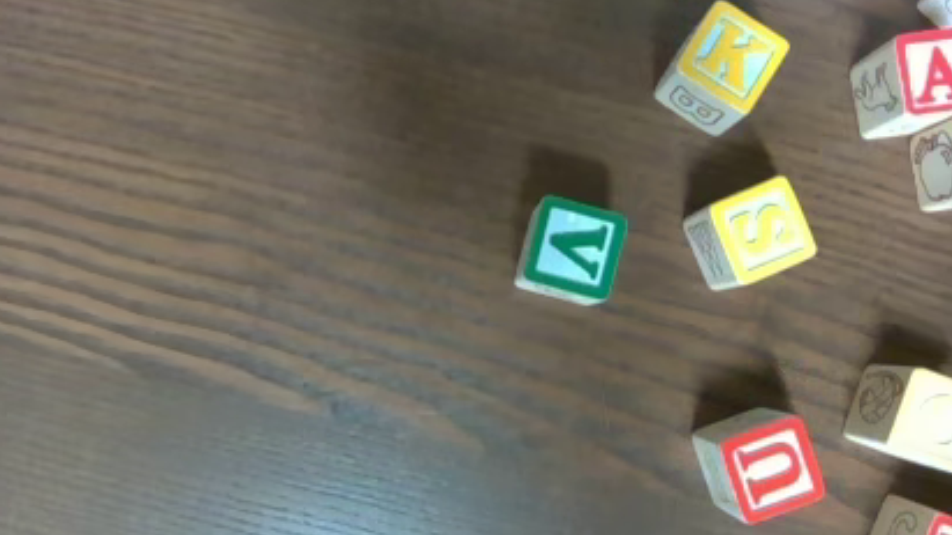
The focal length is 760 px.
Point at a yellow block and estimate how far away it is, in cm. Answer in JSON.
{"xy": [733, 56], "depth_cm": 26.0}
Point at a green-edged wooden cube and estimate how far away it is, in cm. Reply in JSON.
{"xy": [577, 230], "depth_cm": 25.7}
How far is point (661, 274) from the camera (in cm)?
28.8
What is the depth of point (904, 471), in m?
0.288
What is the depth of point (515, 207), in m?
0.288
